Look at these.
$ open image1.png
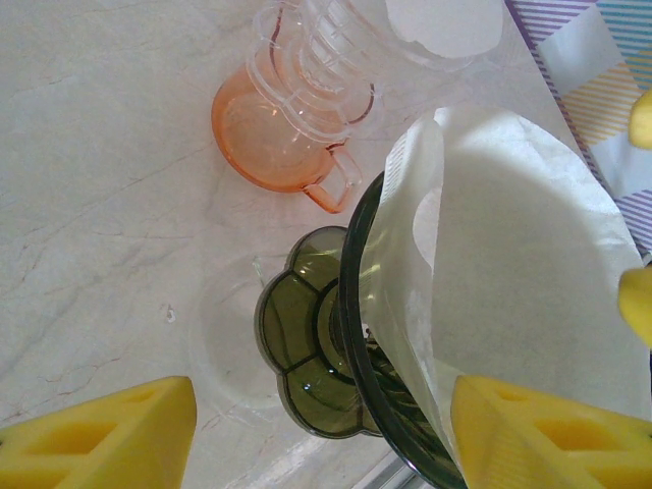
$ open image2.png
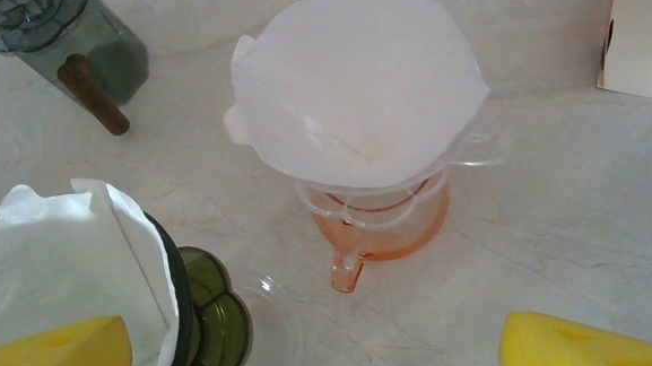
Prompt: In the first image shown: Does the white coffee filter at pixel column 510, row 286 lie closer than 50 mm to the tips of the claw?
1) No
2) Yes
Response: 1

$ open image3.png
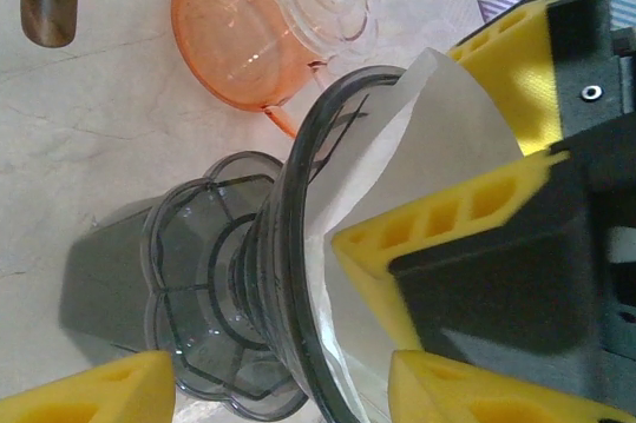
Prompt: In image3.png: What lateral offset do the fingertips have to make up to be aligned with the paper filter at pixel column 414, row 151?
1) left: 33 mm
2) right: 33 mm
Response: 2

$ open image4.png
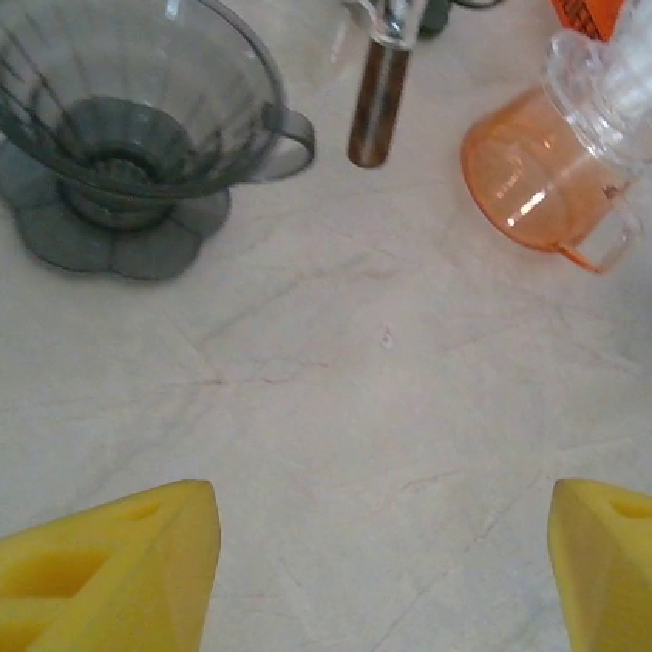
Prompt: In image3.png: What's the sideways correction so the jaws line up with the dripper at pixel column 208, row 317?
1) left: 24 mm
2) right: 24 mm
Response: 1

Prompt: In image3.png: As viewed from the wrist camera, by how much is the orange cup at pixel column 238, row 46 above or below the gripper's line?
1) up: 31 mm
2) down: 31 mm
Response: 1

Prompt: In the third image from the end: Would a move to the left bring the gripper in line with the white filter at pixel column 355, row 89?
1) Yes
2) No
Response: 2

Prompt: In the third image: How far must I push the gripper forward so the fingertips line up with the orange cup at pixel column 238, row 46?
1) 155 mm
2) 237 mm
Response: 2

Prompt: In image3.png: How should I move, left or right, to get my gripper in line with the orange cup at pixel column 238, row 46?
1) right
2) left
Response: 2

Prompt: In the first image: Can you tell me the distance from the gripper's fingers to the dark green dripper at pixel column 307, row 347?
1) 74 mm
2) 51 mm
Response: 1

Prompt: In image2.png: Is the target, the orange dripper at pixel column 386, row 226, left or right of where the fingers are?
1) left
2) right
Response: 2

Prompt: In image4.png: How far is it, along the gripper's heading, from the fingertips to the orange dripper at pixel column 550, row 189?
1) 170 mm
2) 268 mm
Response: 2

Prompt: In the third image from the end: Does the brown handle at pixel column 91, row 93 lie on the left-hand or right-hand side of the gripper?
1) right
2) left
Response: 2

